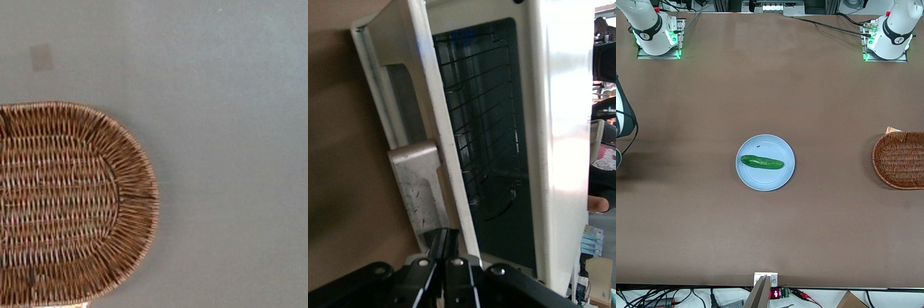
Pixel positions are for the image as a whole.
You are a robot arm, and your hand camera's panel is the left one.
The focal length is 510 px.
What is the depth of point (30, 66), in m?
0.564
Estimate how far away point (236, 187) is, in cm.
58.7
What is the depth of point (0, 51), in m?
0.561
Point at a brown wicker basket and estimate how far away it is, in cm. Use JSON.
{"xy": [18, 205], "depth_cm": 57.5}
